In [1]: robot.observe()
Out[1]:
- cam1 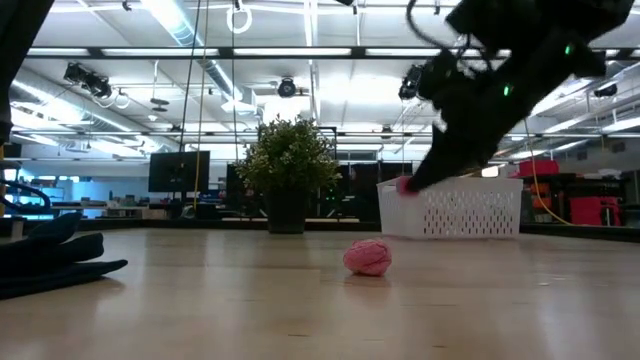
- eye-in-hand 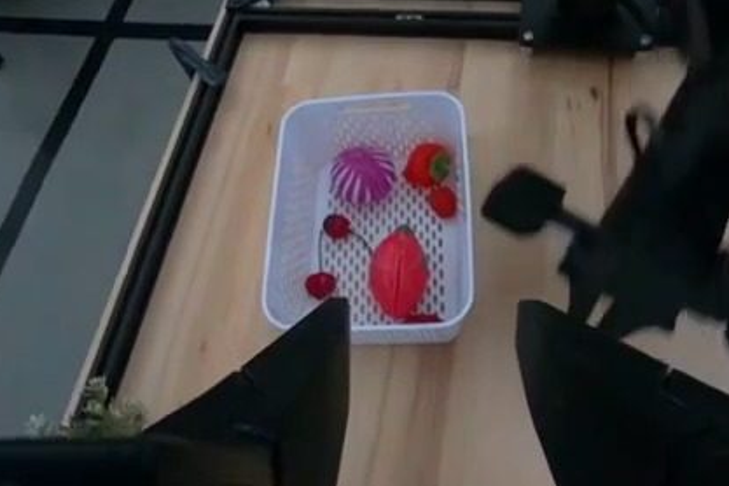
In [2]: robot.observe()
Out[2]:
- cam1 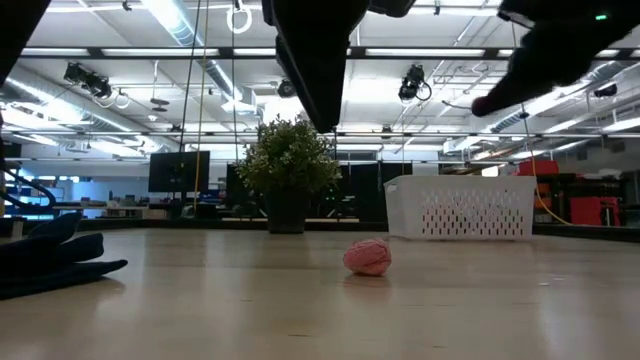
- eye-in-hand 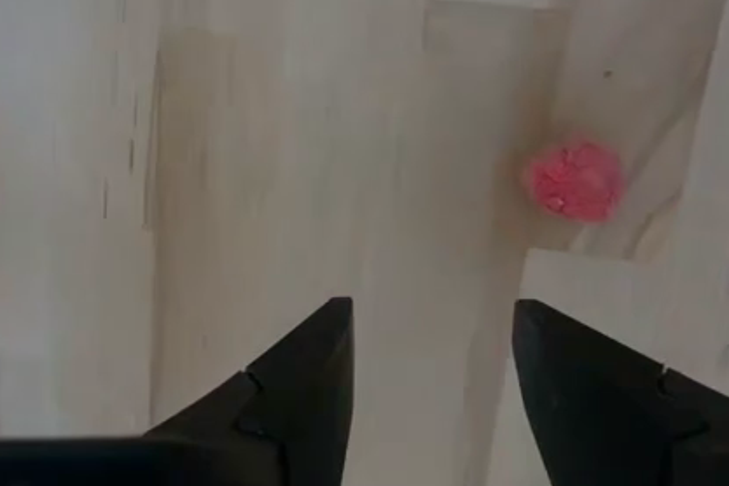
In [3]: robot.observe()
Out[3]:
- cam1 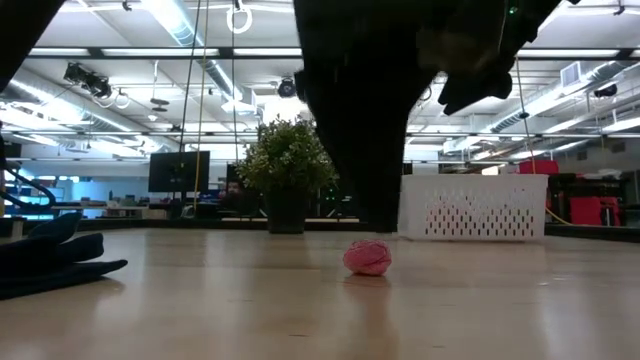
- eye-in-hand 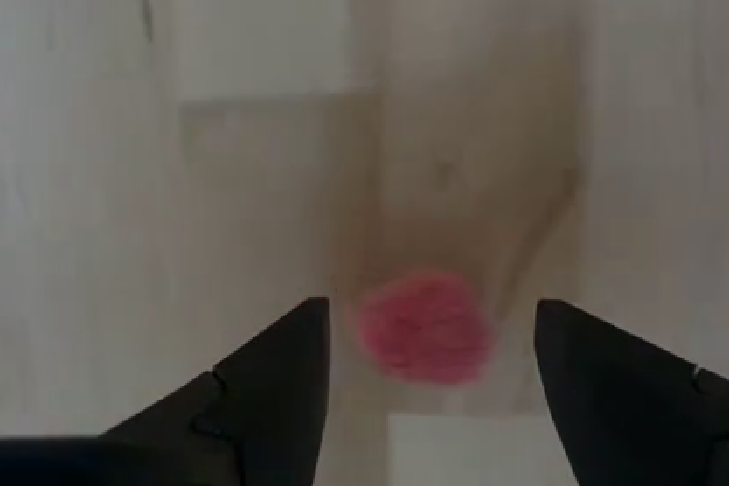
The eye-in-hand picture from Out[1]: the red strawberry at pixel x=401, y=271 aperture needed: 2 inches
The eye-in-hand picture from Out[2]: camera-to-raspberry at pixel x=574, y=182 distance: 7 inches
